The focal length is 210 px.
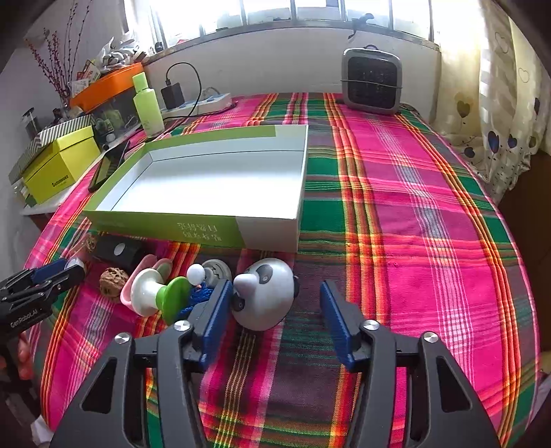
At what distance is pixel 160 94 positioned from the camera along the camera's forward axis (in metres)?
0.552

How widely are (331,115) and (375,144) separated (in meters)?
0.125

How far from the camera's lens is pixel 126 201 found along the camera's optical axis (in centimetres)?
22.3

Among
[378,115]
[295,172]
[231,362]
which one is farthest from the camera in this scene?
[378,115]

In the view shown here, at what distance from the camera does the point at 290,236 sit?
139mm

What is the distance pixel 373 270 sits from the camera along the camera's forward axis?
13.5 centimetres

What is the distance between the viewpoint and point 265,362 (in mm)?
105

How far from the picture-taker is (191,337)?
0.071 meters

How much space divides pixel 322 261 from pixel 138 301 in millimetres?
127

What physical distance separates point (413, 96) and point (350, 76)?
34.0 centimetres

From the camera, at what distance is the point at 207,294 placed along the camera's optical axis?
0.377 ft

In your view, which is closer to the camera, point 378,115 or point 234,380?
point 234,380

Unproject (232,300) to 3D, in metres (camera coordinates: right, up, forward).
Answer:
(-0.023, -0.038, 0.111)

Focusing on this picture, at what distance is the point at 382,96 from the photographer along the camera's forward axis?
29.7cm

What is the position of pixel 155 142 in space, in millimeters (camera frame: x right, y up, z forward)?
(-173, 130, 255)

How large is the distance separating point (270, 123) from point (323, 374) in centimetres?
33.2

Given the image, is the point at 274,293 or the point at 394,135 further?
the point at 394,135

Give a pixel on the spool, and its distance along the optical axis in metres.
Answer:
(152, 293), 0.113 metres

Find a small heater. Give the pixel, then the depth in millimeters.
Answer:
[372,81], 285 millimeters

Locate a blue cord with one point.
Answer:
[198,296]
